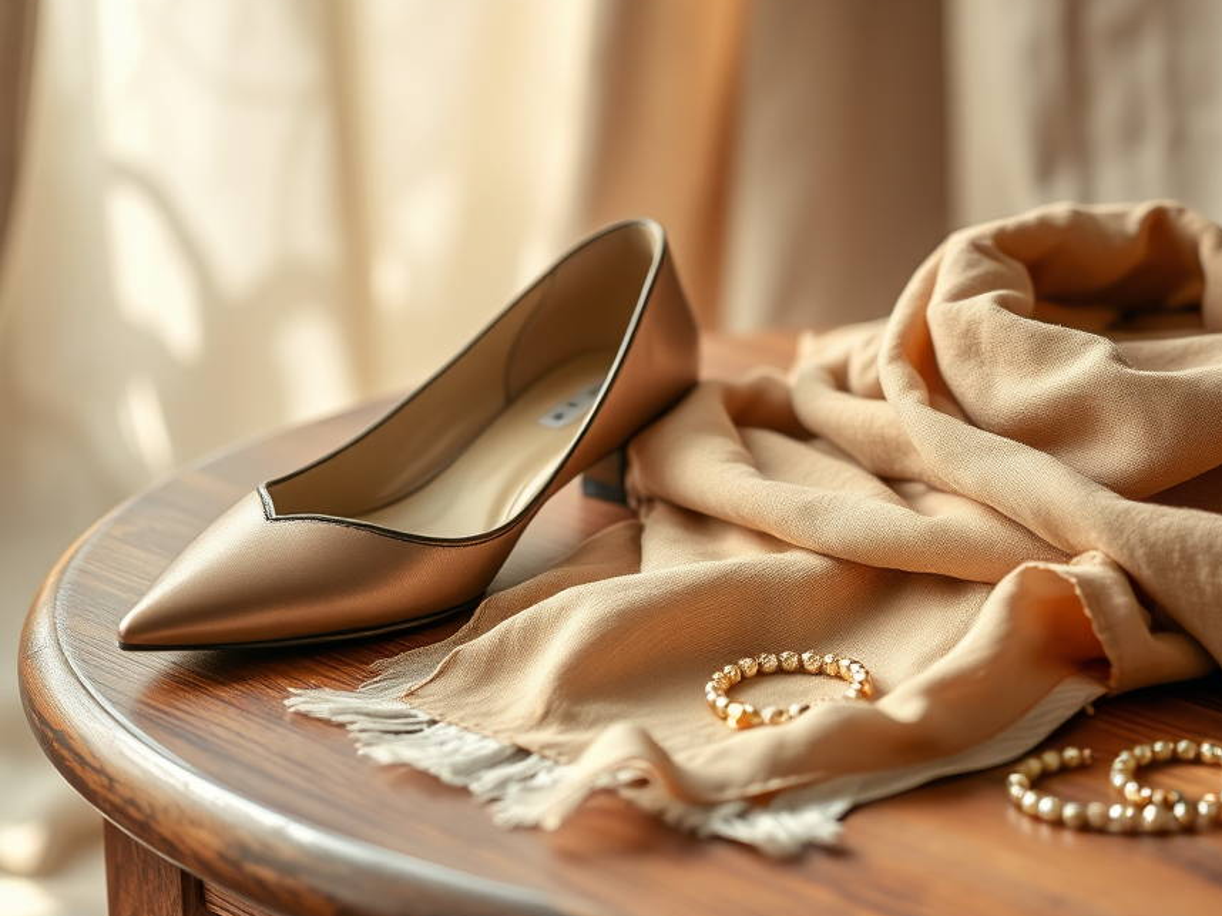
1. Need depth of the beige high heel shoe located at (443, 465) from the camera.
Maybe 78.8 centimetres.
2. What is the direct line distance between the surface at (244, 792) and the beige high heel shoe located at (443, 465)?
Close to 23.2 centimetres.
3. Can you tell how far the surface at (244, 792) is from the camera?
The depth is 57.3 centimetres.
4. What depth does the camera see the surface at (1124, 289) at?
Somewhere near 80.0 centimetres.
